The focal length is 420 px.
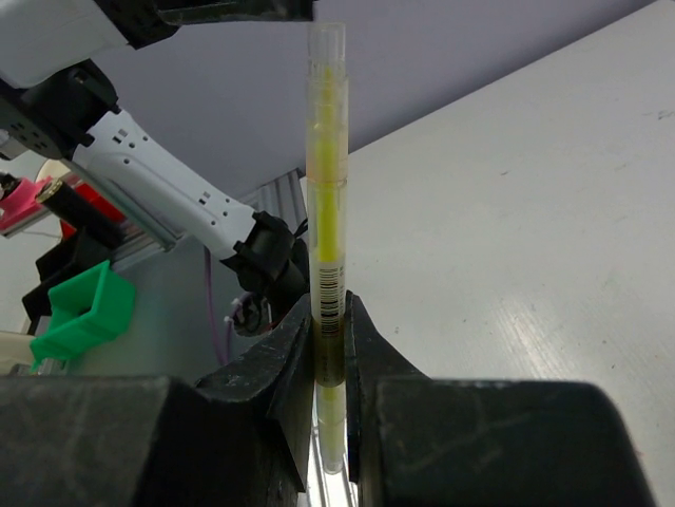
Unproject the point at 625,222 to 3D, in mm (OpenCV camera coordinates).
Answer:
(330, -34, 482)

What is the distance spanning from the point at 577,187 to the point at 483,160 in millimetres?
146

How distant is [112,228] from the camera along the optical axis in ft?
3.037

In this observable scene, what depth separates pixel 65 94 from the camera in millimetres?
394

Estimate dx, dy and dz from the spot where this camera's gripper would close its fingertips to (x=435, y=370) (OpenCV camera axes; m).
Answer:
(0.108, 0.117, 0.323)

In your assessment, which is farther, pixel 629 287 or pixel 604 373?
pixel 629 287

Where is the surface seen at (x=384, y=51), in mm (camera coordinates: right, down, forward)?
(65, -334, 689)

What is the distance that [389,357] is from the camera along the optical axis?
0.087 meters

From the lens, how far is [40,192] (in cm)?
84.5

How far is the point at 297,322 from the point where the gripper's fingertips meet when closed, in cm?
4.0

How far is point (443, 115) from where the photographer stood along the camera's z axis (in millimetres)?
740

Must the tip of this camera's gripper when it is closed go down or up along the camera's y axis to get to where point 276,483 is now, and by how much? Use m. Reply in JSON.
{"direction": "down", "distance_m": 0.019}

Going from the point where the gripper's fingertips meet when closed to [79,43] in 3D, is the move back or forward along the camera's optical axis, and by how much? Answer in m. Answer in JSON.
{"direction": "forward", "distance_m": 0.141}

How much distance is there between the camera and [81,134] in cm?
40.3

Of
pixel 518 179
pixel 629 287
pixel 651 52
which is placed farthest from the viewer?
pixel 651 52

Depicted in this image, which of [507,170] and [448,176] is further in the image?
[448,176]

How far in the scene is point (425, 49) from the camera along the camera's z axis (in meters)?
0.700

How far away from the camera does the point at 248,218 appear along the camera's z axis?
0.509 metres

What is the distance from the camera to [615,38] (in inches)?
26.57

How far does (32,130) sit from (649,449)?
2.058 feet

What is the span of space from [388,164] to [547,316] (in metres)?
0.377

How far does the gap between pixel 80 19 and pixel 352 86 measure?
0.509m

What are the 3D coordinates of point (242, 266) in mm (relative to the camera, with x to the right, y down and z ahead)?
(-129, 19, 517)

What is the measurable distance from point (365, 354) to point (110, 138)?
0.433m

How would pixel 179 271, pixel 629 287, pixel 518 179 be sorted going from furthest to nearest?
pixel 179 271 → pixel 518 179 → pixel 629 287

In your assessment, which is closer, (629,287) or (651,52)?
(629,287)

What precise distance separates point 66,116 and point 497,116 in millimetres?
599
